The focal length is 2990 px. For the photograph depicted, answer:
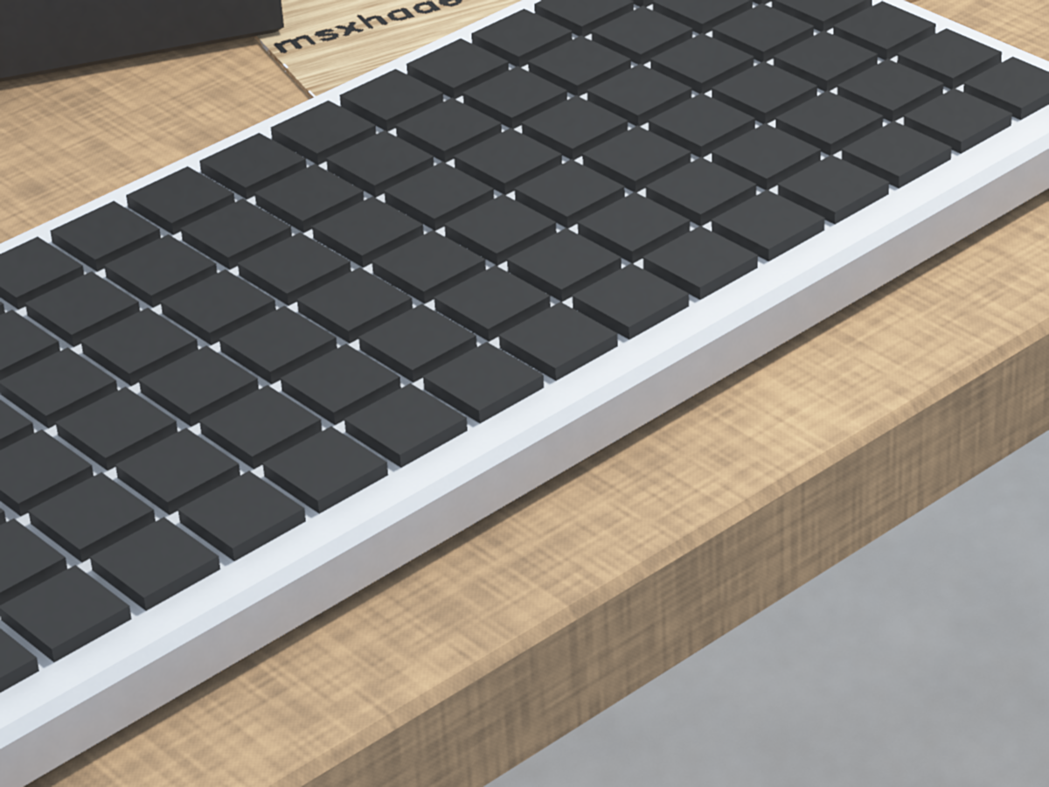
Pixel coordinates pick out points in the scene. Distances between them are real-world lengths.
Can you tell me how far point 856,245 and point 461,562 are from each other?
11.1cm

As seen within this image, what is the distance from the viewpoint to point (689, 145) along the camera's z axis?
24.63 inches

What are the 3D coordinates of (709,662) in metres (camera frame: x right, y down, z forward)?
(0.095, 0.138, 1.538)

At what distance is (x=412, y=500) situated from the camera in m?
0.53

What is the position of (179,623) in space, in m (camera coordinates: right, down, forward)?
(-0.059, 0.039, 0.507)

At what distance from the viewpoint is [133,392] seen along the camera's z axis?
559 mm

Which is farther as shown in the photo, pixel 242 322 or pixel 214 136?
pixel 214 136

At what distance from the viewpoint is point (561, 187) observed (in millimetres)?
612

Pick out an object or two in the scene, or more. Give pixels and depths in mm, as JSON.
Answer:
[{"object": "keyboard", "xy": [444, 309], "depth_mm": 580}]

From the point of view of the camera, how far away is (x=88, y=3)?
0.69 meters

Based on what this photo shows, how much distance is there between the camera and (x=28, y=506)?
1.754ft

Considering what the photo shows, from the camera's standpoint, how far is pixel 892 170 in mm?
611

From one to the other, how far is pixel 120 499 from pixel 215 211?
101mm

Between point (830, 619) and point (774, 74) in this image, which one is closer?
point (774, 74)

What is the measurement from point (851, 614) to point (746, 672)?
72 mm

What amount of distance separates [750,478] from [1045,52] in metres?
0.18

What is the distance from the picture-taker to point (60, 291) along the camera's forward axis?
58.9 cm
